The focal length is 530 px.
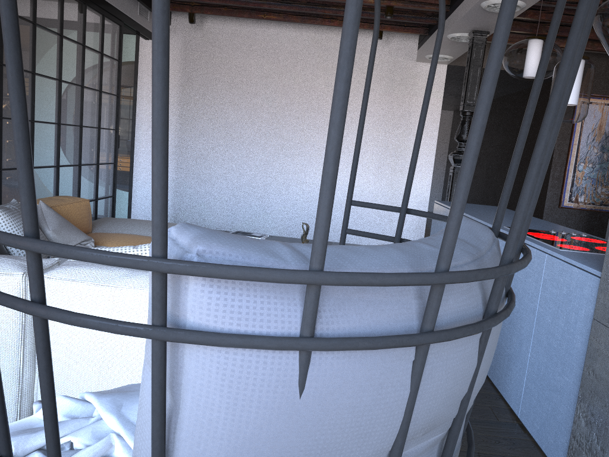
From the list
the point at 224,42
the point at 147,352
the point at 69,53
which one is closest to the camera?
the point at 147,352

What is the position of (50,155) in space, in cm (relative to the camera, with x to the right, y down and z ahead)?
(-220, -67, 458)

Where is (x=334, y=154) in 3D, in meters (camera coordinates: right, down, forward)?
(0.02, -0.06, 0.38)

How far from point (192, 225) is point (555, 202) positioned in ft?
23.9

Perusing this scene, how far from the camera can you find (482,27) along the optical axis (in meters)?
4.74

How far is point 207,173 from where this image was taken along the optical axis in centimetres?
701

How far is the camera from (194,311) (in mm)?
424

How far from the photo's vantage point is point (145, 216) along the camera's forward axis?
281 inches

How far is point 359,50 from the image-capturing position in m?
6.70

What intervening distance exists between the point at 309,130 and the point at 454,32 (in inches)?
93.3

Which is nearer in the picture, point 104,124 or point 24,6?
point 24,6

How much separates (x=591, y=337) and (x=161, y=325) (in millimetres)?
1942

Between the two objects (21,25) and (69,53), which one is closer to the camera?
(21,25)

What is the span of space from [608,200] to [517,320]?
512 centimetres

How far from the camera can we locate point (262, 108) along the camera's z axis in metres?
6.85

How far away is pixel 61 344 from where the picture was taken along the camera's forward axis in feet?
6.19

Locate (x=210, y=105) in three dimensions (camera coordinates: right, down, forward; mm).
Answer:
(-1220, -1652, 6872)

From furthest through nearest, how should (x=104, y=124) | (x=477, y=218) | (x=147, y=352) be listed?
(x=104, y=124), (x=477, y=218), (x=147, y=352)

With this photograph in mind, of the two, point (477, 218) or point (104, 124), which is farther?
point (104, 124)

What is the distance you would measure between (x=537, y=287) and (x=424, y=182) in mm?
4570

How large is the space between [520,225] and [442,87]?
6646mm

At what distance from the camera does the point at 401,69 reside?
22.0 ft

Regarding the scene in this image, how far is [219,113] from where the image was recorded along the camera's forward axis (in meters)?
6.88
